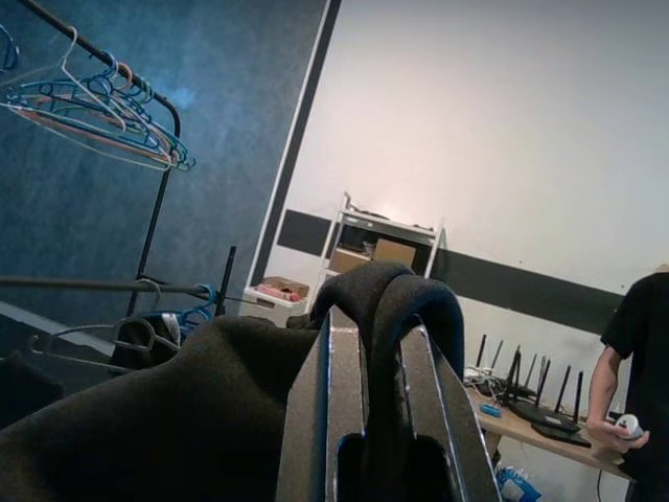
Which one is more distant from the lens: the surface at (x=98, y=95) or the surface at (x=442, y=310)?
surface at (x=98, y=95)
Find the distance between the surface at (x=451, y=401) and the camera. I need it in cm. Roughly is fine.
7
Which is more close to camera, the surface at (x=111, y=61) or the surface at (x=415, y=296)?
surface at (x=415, y=296)
Estimate how far the surface at (x=451, y=401) lies from the surface at (x=635, y=349) in the physical scene. I need it in cm. Roughly is fine.
127
Distance of the surface at (x=442, y=310) relative to the surface at (x=111, y=61) (cm)? Roughly is fine.
114
